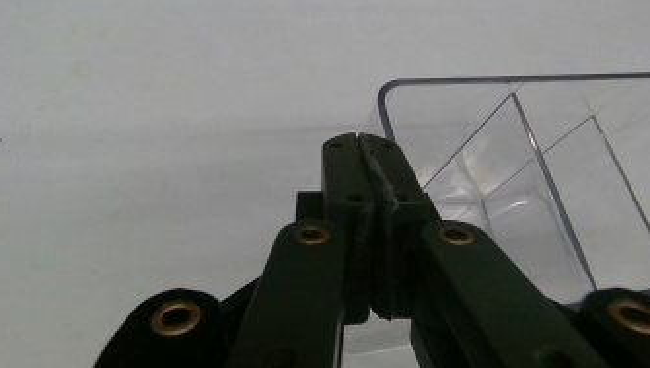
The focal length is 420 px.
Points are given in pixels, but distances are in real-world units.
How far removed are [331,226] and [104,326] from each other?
132mm

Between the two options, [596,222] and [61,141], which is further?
[596,222]

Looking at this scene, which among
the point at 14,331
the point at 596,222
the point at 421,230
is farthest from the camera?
the point at 596,222

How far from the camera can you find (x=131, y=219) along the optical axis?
185mm

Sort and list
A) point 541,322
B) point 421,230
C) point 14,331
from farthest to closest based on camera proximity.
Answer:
point 14,331 > point 421,230 > point 541,322

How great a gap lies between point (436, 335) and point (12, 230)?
0.588 ft

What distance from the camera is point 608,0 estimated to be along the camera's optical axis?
11.91 inches

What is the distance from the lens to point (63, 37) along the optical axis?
0.716ft

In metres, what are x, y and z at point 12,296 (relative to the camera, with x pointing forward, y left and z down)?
(0.165, 0.121, 0.044)

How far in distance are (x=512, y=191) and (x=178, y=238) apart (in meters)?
0.17

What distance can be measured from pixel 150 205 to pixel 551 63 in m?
0.25

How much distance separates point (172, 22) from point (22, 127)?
3.64 inches

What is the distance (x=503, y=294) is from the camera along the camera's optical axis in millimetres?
61

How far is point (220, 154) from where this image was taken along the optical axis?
0.20 m

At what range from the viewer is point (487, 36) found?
26.8 cm

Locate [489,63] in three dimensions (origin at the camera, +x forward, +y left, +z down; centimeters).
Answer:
(25.8, -10.2, -7.5)

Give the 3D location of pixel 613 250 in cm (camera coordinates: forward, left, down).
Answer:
(21.6, -14.9, 3.4)

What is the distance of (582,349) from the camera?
0.05 m

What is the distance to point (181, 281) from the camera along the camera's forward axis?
6.99 inches

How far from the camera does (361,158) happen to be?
10.8 centimetres

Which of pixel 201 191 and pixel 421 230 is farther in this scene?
pixel 201 191

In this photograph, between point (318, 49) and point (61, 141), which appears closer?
point (61, 141)

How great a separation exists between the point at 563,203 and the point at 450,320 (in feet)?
0.63
